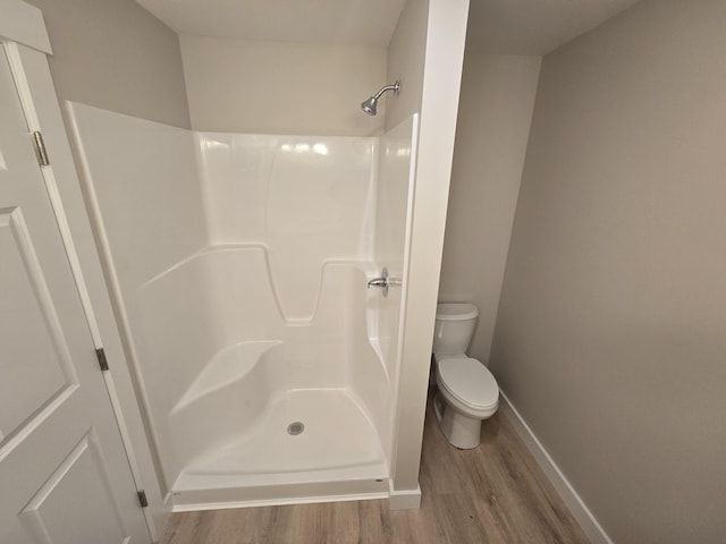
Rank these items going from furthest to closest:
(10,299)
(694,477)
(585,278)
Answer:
(585,278)
(694,477)
(10,299)

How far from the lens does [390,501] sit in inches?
56.0

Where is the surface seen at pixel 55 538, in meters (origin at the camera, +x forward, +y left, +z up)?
(0.85, 0.87, -0.76)

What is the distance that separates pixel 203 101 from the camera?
67.4 inches

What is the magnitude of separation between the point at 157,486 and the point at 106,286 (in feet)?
2.99

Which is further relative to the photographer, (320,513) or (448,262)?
(448,262)

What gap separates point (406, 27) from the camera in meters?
1.21

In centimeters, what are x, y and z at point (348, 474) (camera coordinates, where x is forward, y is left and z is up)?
(146, 7, -99)

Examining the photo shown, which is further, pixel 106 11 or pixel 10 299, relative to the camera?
pixel 106 11

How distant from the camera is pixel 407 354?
1238mm

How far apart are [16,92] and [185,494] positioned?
1.62 metres

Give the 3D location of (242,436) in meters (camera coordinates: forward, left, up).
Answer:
(1.71, 0.69, -0.94)

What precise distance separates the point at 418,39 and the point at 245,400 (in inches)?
75.0

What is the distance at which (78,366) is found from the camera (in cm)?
94

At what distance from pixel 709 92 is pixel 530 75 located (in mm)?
957

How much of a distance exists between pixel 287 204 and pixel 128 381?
3.91 feet

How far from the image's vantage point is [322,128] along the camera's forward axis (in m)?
1.82

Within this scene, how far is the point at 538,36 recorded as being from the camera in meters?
1.41

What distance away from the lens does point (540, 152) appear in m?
1.68

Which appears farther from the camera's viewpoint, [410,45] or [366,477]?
[366,477]

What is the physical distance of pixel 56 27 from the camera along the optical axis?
87 centimetres

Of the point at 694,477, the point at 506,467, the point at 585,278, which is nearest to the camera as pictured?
the point at 694,477

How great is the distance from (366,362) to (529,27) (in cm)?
184
